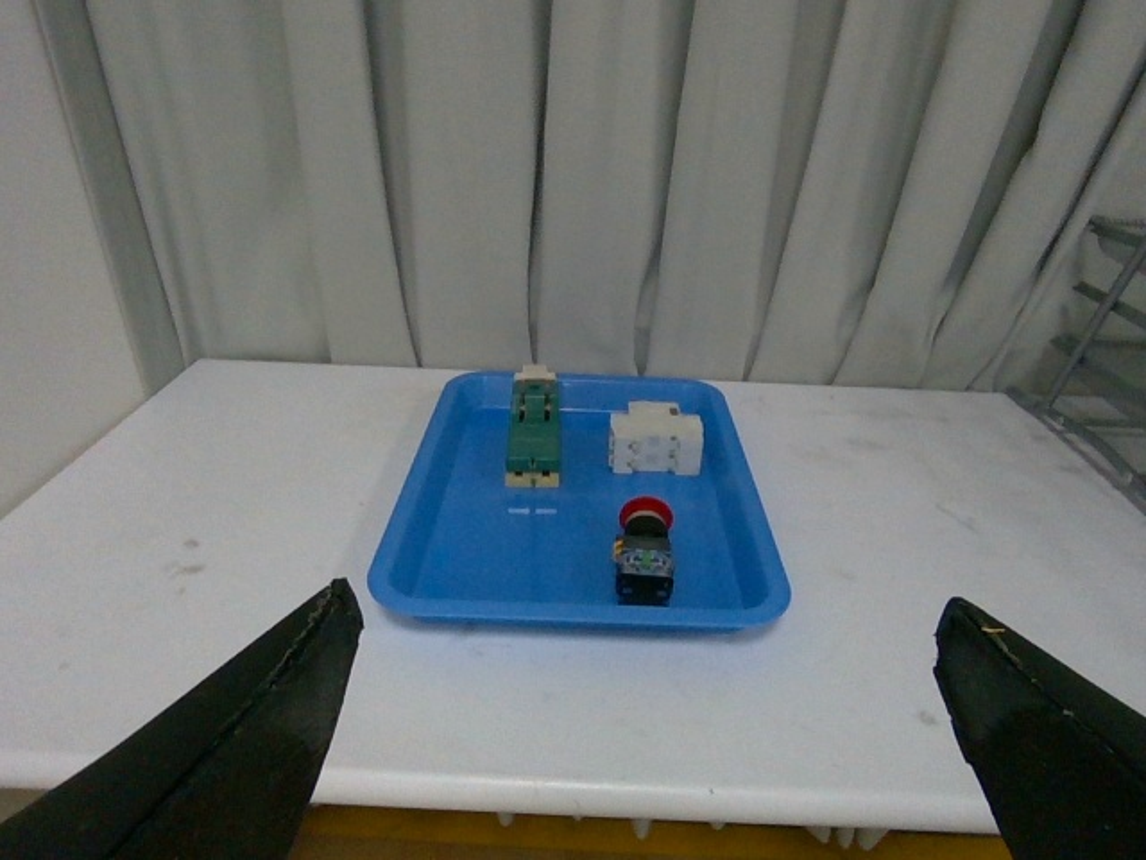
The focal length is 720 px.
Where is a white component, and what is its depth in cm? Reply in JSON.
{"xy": [656, 439], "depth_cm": 59.2}
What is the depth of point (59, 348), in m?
0.587
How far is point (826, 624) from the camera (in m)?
0.464
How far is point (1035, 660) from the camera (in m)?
0.084
